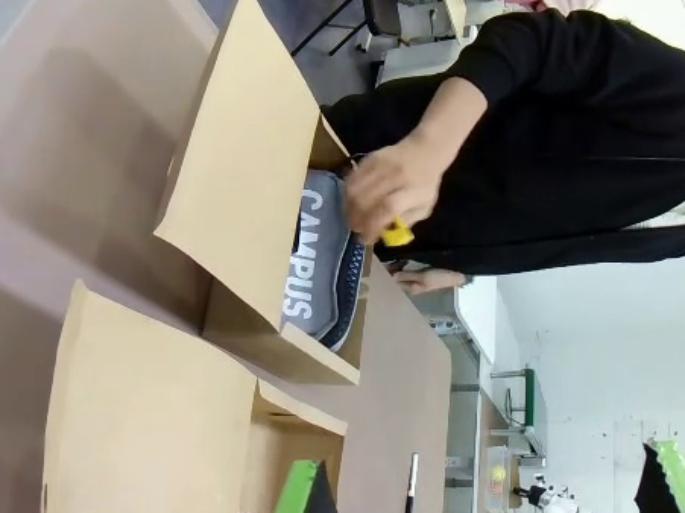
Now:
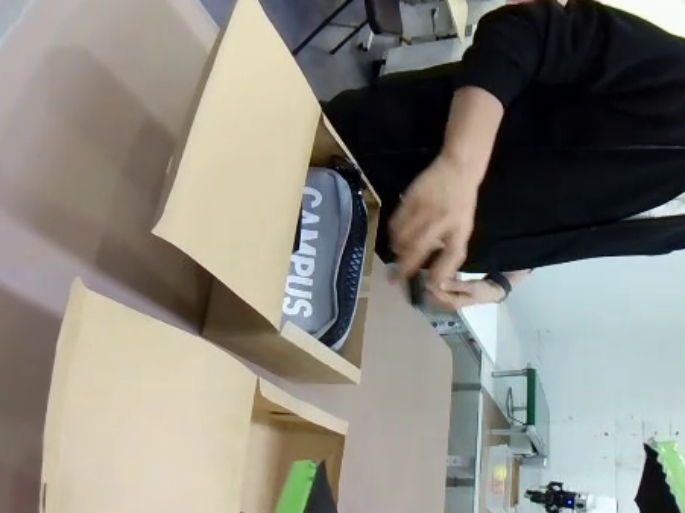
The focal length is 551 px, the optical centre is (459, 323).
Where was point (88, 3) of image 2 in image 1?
[88, 5]
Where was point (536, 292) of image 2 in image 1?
[535, 294]
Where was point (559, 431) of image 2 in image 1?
[558, 432]
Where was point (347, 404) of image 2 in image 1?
[346, 405]
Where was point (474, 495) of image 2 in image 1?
[473, 496]
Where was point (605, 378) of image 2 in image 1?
[603, 379]
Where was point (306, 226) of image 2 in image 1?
[305, 229]
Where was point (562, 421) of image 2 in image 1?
[561, 421]
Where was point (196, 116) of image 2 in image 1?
[196, 117]
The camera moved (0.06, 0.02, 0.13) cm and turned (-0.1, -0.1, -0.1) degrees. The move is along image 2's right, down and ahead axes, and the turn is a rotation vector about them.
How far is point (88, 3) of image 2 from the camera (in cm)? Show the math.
Match in image 1: (88, 5)
Lens distortion: too large to triangulate
Estimated depth: about 30.5 cm
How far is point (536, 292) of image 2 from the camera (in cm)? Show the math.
Match in image 1: (535, 294)
Lens distortion: small
Without the rotation = (535, 294) rotated by (0.1, 0.1, 0.1) degrees = (536, 293)
Parallax in y = 293 - 292 = 1 px, too small to triangulate
Estimated depth: about 370.5 cm
